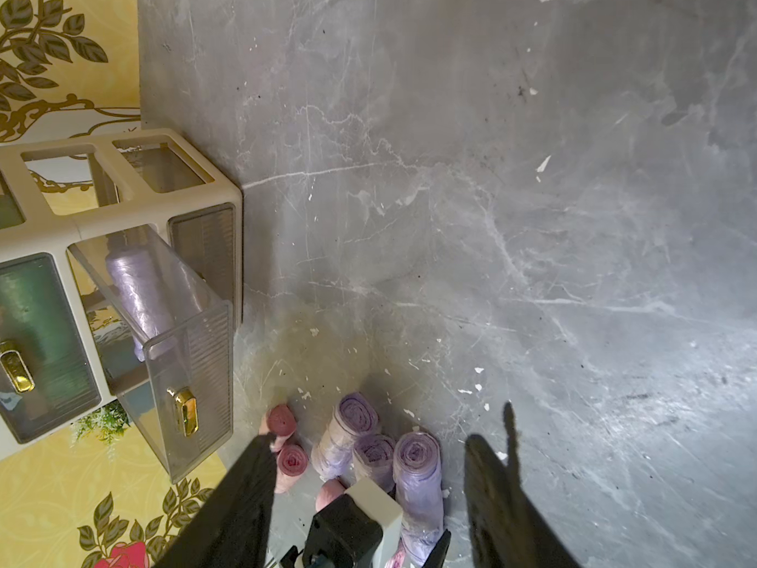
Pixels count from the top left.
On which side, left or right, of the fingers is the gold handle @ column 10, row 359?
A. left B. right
A
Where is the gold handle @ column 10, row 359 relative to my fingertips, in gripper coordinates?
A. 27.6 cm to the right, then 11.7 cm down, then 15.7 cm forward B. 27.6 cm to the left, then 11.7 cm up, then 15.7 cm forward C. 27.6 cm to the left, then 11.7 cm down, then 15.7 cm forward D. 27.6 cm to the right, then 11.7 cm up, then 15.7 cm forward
C
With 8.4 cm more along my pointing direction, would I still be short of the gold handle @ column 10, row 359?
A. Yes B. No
A
